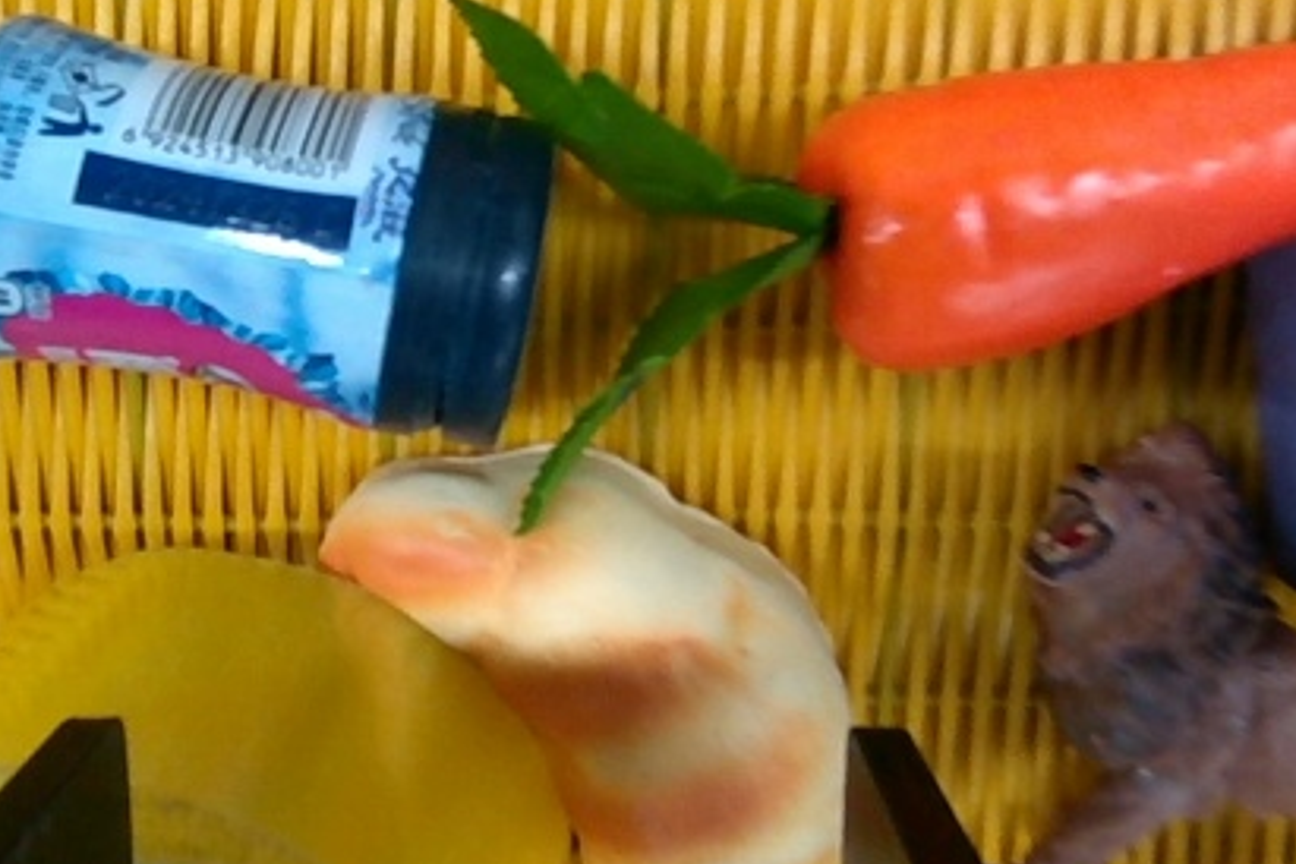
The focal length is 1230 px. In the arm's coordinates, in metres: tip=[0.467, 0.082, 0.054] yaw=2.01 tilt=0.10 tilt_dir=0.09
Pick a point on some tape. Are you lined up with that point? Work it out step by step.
Tape: at (335, 786)
Where the gripper would land: (511, 670)
Error right in the picture ≈ -0.021 m
Error up in the picture ≈ -0.003 m
Picture right, in the arm's axes = (cos(yaw), sin(yaw)) = (cos(2.01), sin(2.01)) = (-0.425, 0.905)
Picture up, in the arm's axes = (-sin(yaw), cos(yaw)) = (-0.905, -0.425)
Move = error right × picture right + error up × picture up = -0.021 × (-0.425, 0.905) + (-0.003) × (-0.905, -0.425) = (0.012, -0.018) m
Target = tip + move = (0.467, 0.082) + (0.012, -0.018) = (0.479, 0.064) m
Length of the move = √(0.012² + (-0.018)²) = 0.022 m
Lined up (within 0.02 m)? 0.022 ≥ 0.02, so no
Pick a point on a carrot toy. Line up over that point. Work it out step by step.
Carrot toy: at (988, 212)
Where the gripper would land: (511, 670)
Error right in the picture ≈ 0.067 m
Error up in the picture ≈ 0.070 m
Picture right, in the arm's axes = (cos(yaw), sin(yaw)) = (cos(2.01), sin(2.01)) = (-0.425, 0.905)
Picture up, in the arm's axes = (-sin(yaw), cos(yaw)) = (-0.905, -0.425)
Move = error right × picture right + error up × picture up = 0.067 × (-0.425, 0.905) + 0.070 × (-0.905, -0.425) = (-0.092, 0.031) m
Target = tip + move = (0.467, 0.082) + (-0.092, 0.031) = (0.375, 0.113) m
Length of the move = √((-0.092)² + 0.031²) = 0.097 m
Lined up to begin with (within 0.02 m)? 0.097 ≥ 0.02, so no
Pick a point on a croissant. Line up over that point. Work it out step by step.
Croissant: at (666, 660)
Where the gripper would land: (511, 670)
Error right in the picture ≈ 0.024 m
Error up in the picture ≈ 0.003 m
Picture right, in the arm's axes = (cos(yaw), sin(yaw)) = (cos(2.01), sin(2.01)) = (-0.425, 0.905)
Picture up, in the arm's axes = (-sin(yaw), cos(yaw)) = (-0.905, -0.425)
Move = error right × picture right + error up × picture up = 0.024 × (-0.425, 0.905) + 0.003 × (-0.905, -0.425) = (-0.013, 0.020) m
Target = tip + move = (0.467, 0.082) + (-0.013, 0.020) = (0.454, 0.102) m
Length of the move = √((-0.013)² + 0.020²) = 0.024 m
Lined up to begin with (within 0.02 m)? 0.024 ≥ 0.02, so no
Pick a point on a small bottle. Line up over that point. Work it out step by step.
Small bottle: at (329, 250)
Where the gripper would land: (511, 670)
Error right in the picture ≈ -0.021 m
Error up in the picture ≈ 0.068 m
Picture right, in the arm's axes = (cos(yaw), sin(yaw)) = (cos(2.01), sin(2.01)) = (-0.425, 0.905)
Picture up, in the arm's axes = (-sin(yaw), cos(yaw)) = (-0.905, -0.425)
Move = error right × picture right + error up × picture up = -0.021 × (-0.425, 0.905) + 0.068 × (-0.905, -0.425) = (-0.053, -0.048) m
Target = tip + move = (0.467, 0.082) + (-0.053, -0.048) = (0.414, 0.034) m
Length of the move = √((-0.053)² + (-0.048)²) = 0.072 m
Lined up to begin with (within 0.02 m)? 0.072 ≥ 0.02, so no
